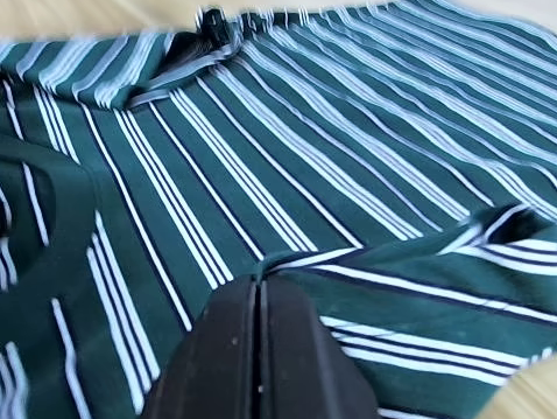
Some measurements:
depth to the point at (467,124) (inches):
8.6
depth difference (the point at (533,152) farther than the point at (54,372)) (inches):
3.7
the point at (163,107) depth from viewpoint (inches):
8.7
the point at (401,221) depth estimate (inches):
6.0
